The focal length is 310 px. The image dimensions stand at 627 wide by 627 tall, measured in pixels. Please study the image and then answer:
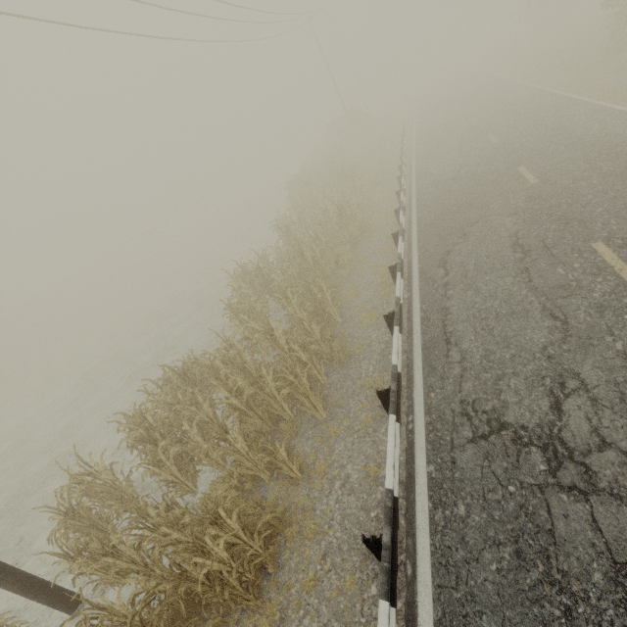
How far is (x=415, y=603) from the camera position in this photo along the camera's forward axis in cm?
350

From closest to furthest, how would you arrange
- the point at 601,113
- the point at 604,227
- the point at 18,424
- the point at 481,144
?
the point at 604,227 < the point at 601,113 < the point at 481,144 < the point at 18,424

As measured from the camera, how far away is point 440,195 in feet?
39.9

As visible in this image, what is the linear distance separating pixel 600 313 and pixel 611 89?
14.9 meters

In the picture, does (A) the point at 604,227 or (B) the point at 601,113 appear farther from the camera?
(B) the point at 601,113

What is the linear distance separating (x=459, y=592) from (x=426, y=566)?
399 mm

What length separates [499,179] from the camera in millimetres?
10727

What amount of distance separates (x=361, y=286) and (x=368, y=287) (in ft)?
1.11

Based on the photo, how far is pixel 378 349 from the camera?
7.25 meters

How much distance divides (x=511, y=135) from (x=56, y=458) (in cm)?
2198

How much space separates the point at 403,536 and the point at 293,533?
1700mm

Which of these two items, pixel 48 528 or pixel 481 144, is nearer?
pixel 48 528

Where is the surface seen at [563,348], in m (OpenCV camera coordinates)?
(3.93, 0.55, 4.92)

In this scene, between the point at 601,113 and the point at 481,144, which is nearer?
the point at 601,113

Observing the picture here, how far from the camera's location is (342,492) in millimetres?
5016

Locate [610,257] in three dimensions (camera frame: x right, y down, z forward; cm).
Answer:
(558, -106, 588)

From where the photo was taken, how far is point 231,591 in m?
3.86

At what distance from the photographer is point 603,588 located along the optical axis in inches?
115

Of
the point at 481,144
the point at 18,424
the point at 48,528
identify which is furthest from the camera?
the point at 18,424

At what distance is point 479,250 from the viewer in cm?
806

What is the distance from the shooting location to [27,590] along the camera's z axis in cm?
536
